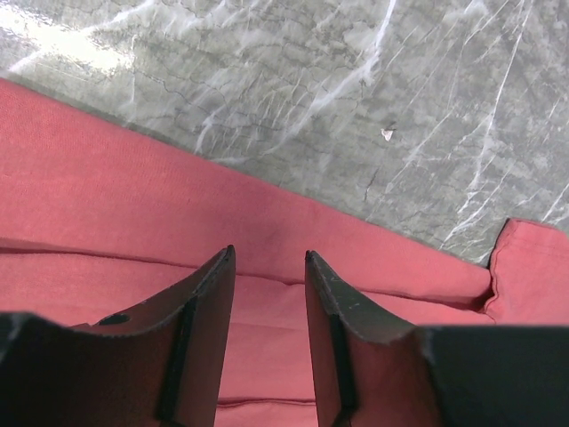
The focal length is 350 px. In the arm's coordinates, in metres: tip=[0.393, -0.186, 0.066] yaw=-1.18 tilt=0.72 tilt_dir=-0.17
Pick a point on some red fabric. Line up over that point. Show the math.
Red fabric: pixel (111, 213)
Going straight down, the gripper lands at: (236, 224)
Error right in the image ~ -0.061 m
Error up in the image ~ 0.012 m
Image right, in the arm's axes = (cos(yaw), sin(yaw)) = (cos(-1.18), sin(-1.18)) = (0.381, -0.925)
Image up, in the arm's axes = (-sin(yaw), cos(yaw)) = (0.925, 0.381)
Move = error right * image right + error up * image up = -0.061 * (0.381, -0.925) + 0.012 * (0.925, 0.381) = (-0.012, 0.061) m
Goal = tip + move = (0.393, -0.186) + (-0.012, 0.061) = (0.381, -0.125) m
Length of the move = sqrt((-0.012)**2 + 0.061**2) = 0.062 m
Lined up to begin with (within 0.02 m)? 0.062 >= 0.02, so no
